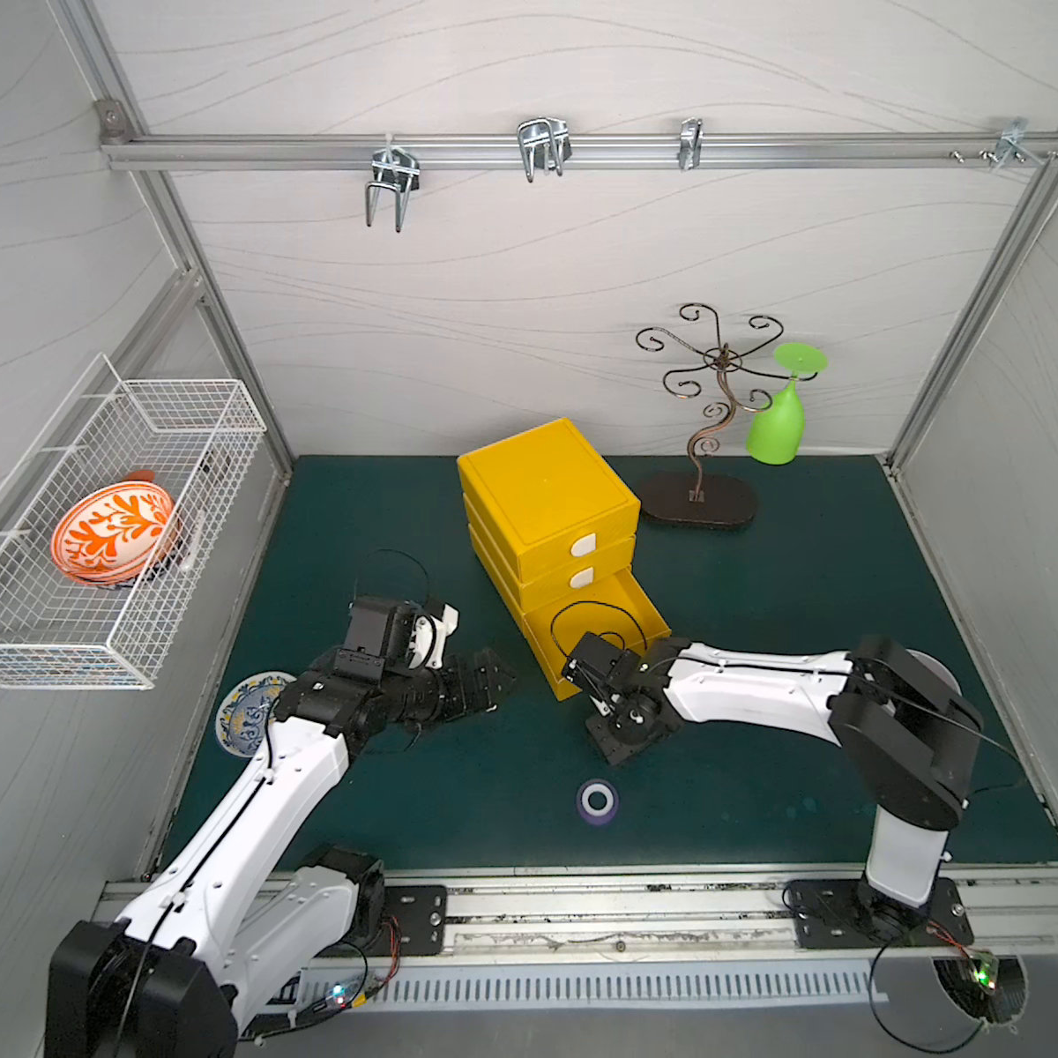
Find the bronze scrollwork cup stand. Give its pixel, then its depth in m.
(691, 499), 1.158 m
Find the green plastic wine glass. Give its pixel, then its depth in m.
(774, 434), 0.976 m
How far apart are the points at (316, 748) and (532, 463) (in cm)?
50.8
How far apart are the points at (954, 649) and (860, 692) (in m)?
0.59
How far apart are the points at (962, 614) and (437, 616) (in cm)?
87.8
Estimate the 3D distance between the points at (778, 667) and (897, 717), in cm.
9.9
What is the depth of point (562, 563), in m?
0.88
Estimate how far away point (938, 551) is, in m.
1.17
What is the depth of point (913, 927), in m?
0.64
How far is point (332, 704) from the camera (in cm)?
56.4
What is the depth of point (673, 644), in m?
0.67
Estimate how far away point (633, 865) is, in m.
0.81
